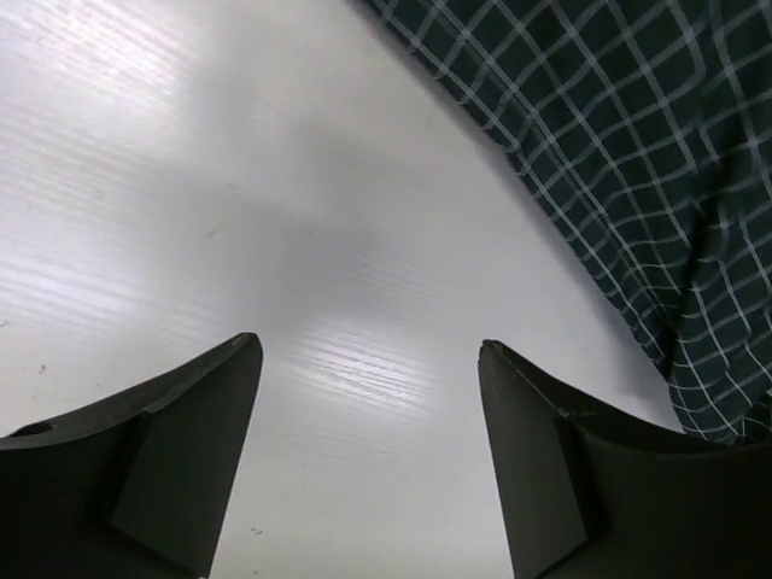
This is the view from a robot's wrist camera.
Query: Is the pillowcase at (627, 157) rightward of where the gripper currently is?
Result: yep
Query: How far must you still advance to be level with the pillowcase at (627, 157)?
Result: 10.9 centimetres more.
